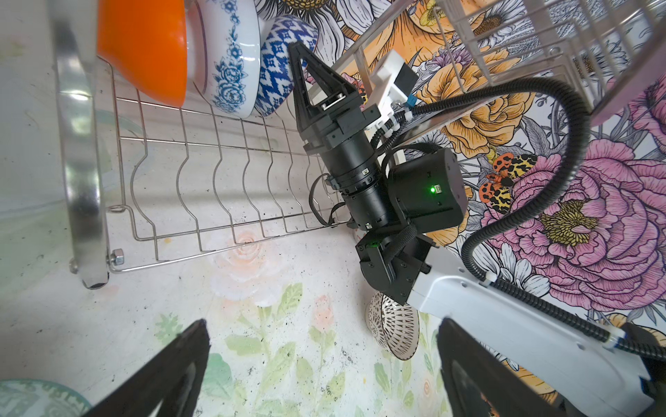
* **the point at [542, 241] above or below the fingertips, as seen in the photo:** above
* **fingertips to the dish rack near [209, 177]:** 25.8 cm
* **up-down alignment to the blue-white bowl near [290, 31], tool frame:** 12.6 cm up
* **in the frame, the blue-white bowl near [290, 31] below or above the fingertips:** above
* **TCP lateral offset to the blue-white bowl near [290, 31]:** 3.2 cm left
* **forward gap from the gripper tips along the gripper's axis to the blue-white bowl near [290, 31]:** 23.1 cm
